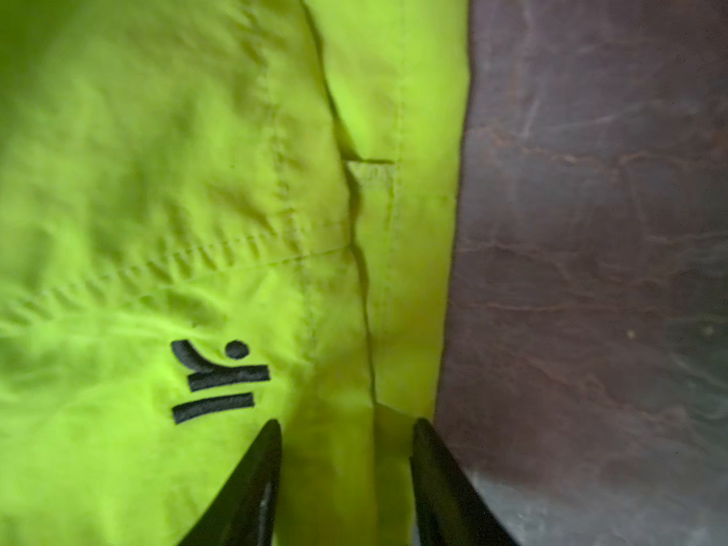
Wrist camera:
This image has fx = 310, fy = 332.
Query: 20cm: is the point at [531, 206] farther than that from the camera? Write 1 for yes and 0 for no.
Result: 0
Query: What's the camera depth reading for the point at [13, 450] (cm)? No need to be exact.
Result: 9cm
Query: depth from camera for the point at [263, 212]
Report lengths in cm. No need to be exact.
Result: 9cm
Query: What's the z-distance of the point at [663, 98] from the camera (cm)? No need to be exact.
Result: 8cm
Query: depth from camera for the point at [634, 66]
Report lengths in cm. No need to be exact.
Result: 8cm
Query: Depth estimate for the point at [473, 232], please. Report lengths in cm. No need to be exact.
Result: 9cm
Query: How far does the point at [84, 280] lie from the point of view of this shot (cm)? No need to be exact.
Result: 8cm
